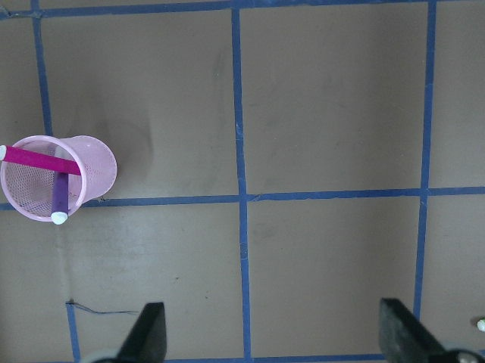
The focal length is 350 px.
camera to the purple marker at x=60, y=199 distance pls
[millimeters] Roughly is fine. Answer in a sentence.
The estimated depth of the purple marker at x=60, y=199 from the camera is 367 millimeters.
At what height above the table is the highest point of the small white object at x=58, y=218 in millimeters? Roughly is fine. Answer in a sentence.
Measured up from the table, the highest point of the small white object at x=58, y=218 is at 116 millimeters.
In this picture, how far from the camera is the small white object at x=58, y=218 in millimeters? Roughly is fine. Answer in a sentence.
Relative to the camera, the small white object at x=58, y=218 sits at a depth of 353 millimeters.
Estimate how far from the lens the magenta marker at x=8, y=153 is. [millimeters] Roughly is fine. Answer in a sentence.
The magenta marker at x=8, y=153 sits 325 millimeters from the camera.
